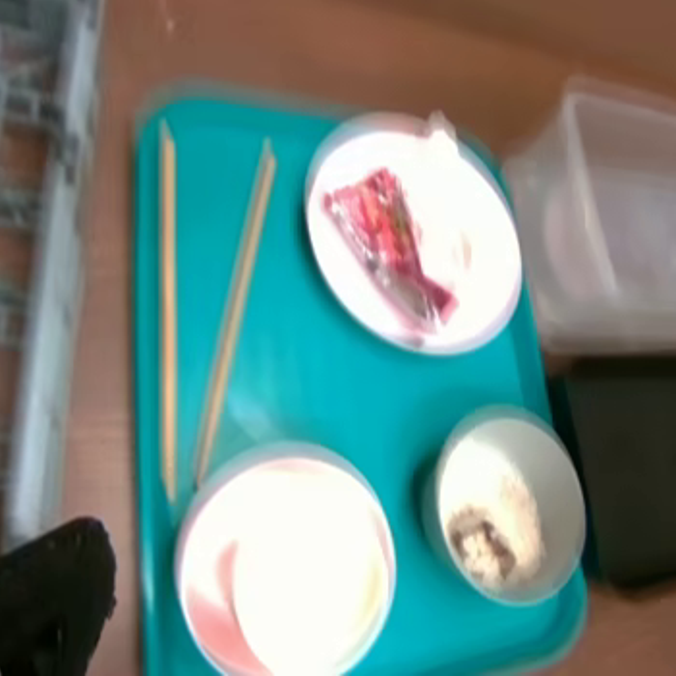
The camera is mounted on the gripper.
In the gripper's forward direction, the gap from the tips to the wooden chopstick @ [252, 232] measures 0.356 m.
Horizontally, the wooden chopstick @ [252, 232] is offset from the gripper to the left.
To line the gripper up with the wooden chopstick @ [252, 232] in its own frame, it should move 0.115 m left and 0.061 m down.
